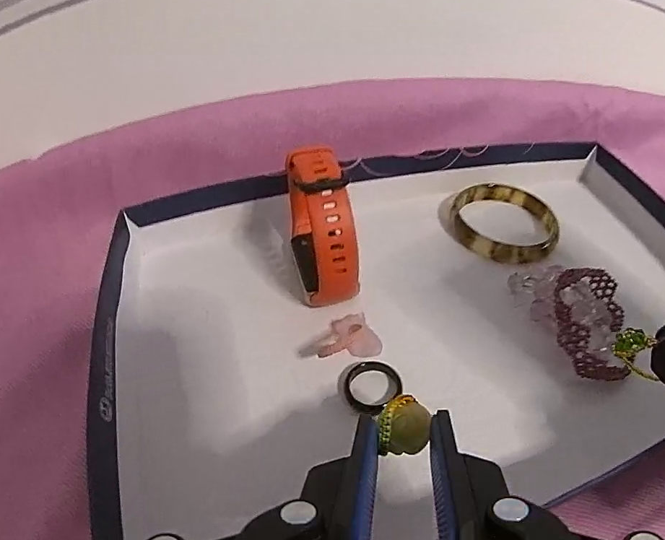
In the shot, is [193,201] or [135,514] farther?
[193,201]

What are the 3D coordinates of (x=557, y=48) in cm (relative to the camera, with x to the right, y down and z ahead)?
(17.8, -19.2, 30.3)

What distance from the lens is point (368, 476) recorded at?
0.304ft

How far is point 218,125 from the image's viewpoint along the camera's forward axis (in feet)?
0.893

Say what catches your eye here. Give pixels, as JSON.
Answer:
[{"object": "mottled bangle", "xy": [507, 223]}, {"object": "orange watch band", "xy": [322, 230]}, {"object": "yellow-green ring", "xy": [401, 425]}, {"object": "black ring", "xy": [372, 385]}]

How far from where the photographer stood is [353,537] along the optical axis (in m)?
0.072

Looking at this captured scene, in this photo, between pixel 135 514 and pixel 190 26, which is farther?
pixel 190 26

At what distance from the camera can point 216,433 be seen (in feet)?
0.502

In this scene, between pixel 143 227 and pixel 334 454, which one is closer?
pixel 334 454

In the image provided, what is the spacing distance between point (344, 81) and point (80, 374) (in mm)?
244

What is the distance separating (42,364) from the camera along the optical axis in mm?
179

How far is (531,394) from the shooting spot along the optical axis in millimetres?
158

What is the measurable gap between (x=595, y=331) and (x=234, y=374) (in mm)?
154

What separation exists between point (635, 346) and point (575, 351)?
29 millimetres

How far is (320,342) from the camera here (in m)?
0.180

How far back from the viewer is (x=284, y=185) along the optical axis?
22.9cm

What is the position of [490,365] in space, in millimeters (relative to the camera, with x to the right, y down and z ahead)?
(64, 38, 169)
